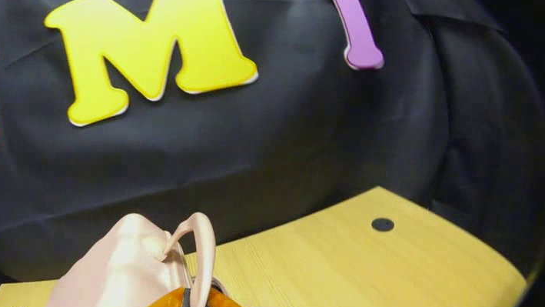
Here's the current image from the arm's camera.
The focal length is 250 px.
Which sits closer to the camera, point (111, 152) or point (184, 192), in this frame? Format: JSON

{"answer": "point (111, 152)"}

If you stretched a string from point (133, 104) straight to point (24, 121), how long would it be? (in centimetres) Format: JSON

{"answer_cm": 20.3}

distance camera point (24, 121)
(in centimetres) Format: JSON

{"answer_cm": 24.4}

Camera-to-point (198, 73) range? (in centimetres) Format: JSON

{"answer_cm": 36.8}

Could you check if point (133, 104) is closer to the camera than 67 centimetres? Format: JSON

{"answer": true}

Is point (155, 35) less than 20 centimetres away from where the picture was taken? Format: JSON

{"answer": false}

